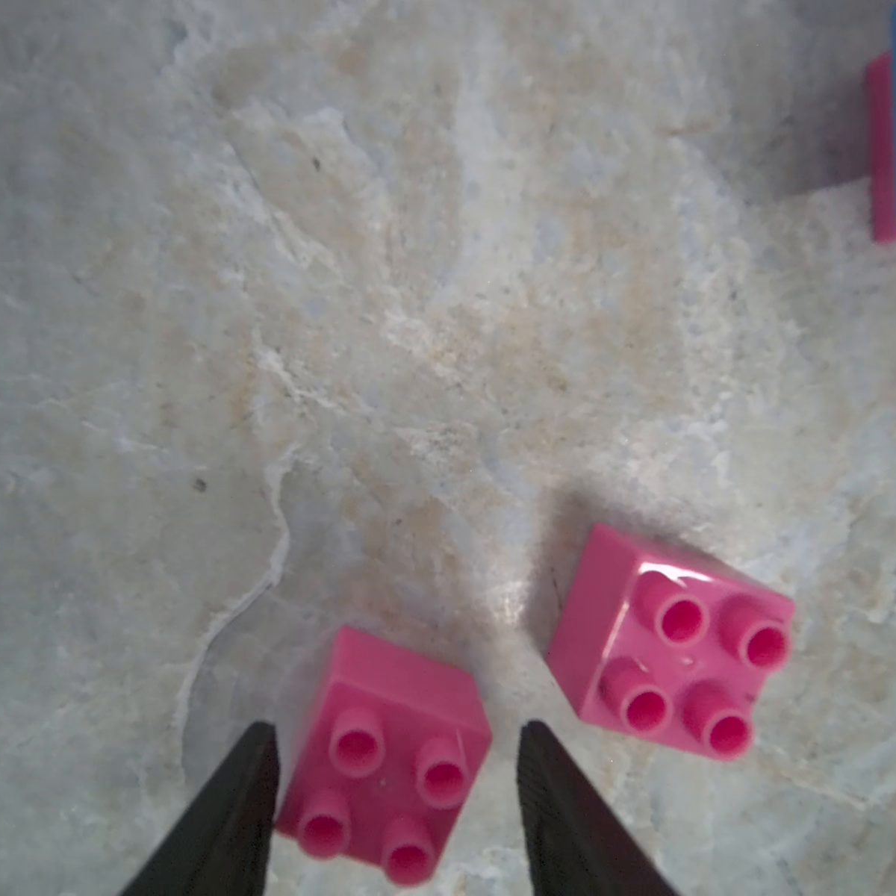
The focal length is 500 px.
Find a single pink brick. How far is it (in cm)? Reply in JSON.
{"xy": [382, 768], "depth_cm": 8.7}
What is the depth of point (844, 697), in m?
0.115
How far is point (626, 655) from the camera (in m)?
0.089
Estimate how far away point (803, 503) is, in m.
0.107
